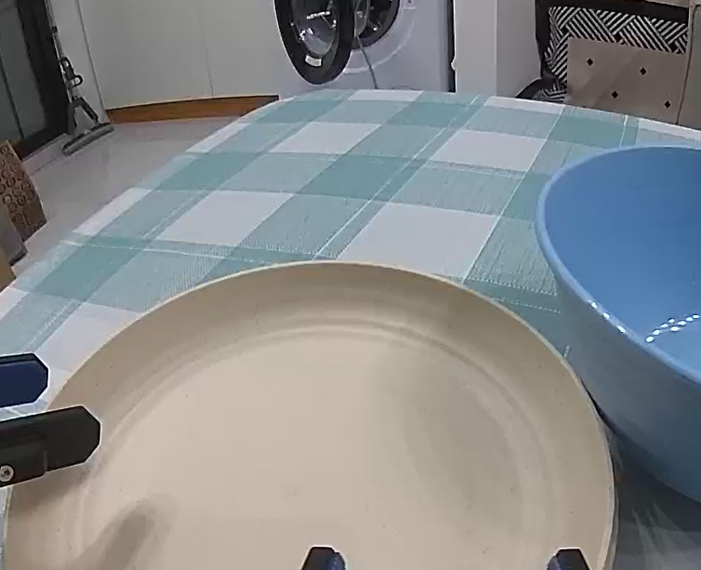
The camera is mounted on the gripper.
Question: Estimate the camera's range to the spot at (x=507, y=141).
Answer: 450 millimetres

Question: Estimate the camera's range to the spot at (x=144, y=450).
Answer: 202 millimetres

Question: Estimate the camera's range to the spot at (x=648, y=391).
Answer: 122 millimetres

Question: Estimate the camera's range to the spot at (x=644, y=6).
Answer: 1593 millimetres

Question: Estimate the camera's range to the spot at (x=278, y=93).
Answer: 1911 millimetres

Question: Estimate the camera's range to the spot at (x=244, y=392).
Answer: 221 millimetres

